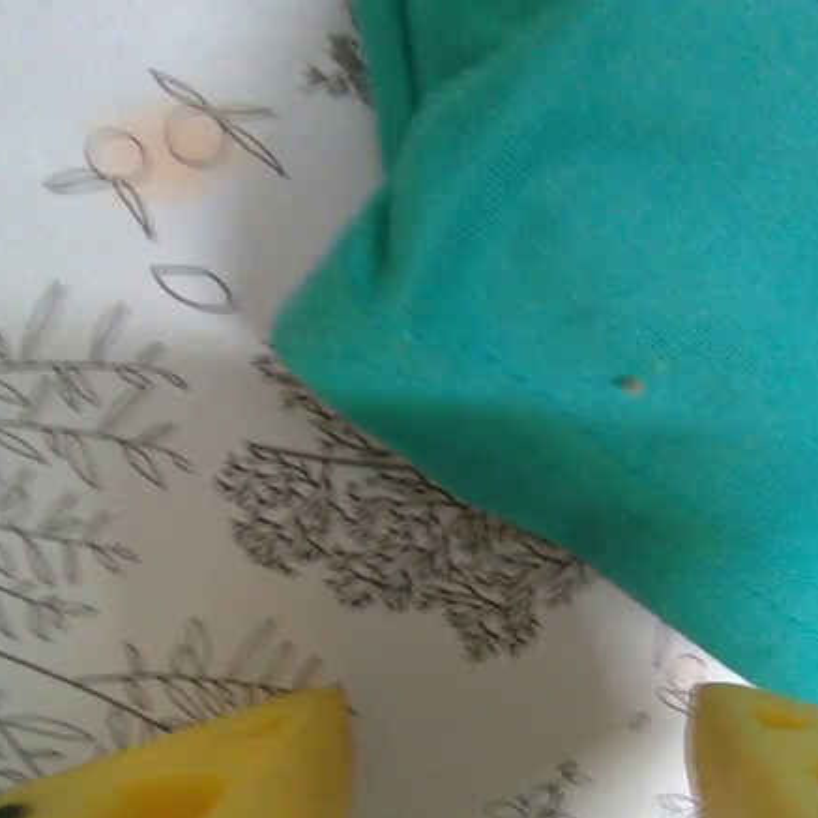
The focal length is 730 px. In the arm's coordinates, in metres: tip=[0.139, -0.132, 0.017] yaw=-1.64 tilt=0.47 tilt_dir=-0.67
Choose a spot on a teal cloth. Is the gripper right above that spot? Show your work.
Teal cloth: pixel (715, 289)
Where the gripper would land: (507, 696)
Error right in the picture ≈ 0.022 m
Error up in the picture ≈ 0.054 m
Picture right, in the arm's axes = (cos(yaw), sin(yaw)) = (cos(-1.64), sin(-1.64)) = (-0.069, -0.998)
Picture up, in the arm's axes = (-sin(yaw), cos(yaw)) = (0.998, -0.069)
Move = error right × picture right + error up × picture up = 0.022 × (-0.069, -0.998) + 0.054 × (0.998, -0.069) = (0.052, -0.026) m
Target = tip + move = (0.139, -0.132) + (0.052, -0.026) = (0.191, -0.158) m
Distance to move = √(0.052² + (-0.026)²) = 0.058 m
Lined up (within 0.02 m)? 0.058 ≥ 0.02, so no
